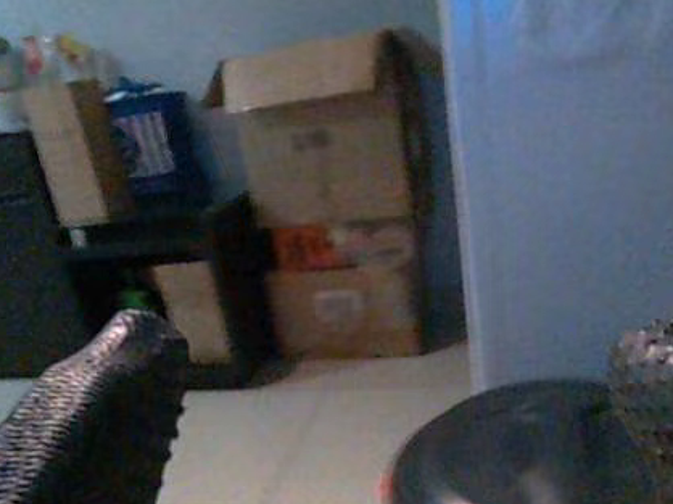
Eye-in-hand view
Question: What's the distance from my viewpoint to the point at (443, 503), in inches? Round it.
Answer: 25 in.

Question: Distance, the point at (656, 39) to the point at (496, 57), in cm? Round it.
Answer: 19 cm.

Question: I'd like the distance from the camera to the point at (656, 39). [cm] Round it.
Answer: 81 cm.

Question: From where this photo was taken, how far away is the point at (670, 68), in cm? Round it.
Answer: 82 cm.

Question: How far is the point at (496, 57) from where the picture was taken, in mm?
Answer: 866 mm.

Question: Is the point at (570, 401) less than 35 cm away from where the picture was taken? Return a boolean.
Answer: False

